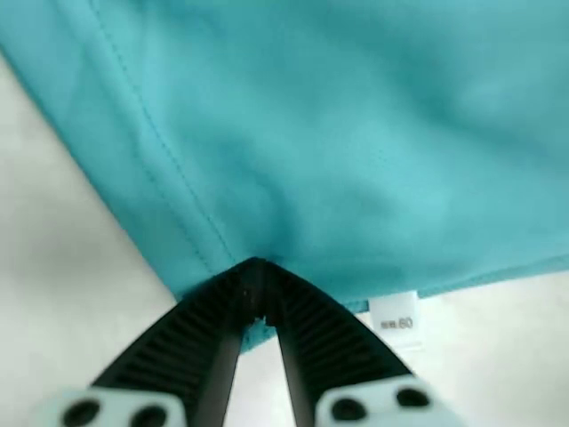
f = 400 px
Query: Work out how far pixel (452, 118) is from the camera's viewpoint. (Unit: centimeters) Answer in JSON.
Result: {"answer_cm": 11}
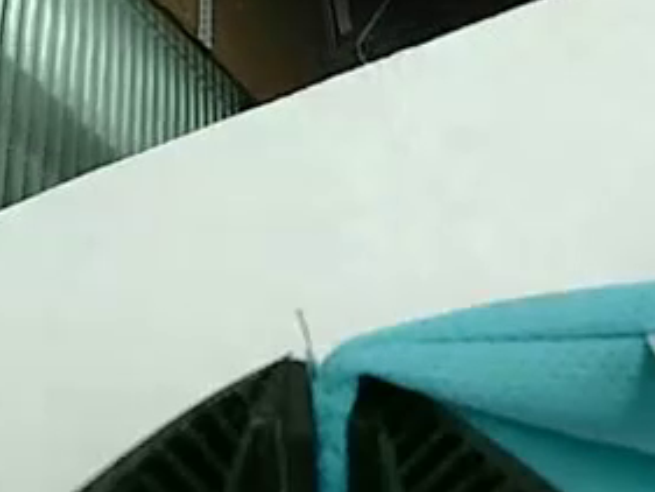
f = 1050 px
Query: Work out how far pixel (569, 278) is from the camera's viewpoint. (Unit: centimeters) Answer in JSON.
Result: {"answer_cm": 37}
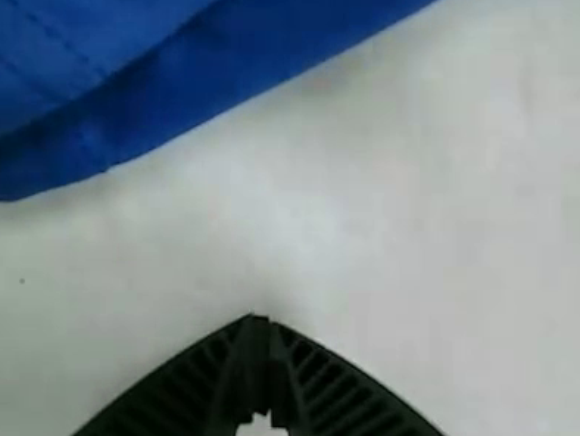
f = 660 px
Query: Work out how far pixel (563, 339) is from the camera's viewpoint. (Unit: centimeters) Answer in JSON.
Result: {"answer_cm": 12}
